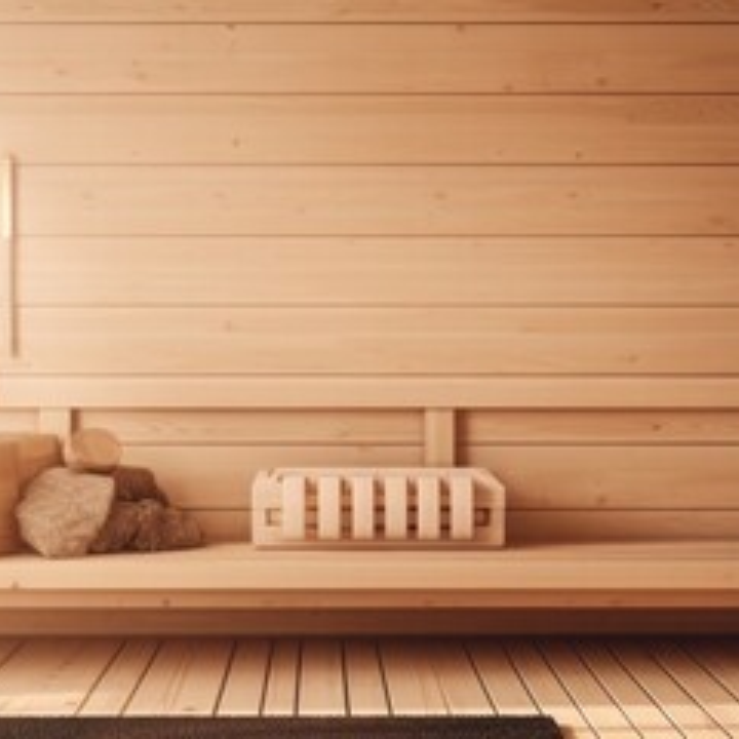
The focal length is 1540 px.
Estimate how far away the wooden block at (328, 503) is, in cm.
417.6
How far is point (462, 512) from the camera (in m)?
4.176
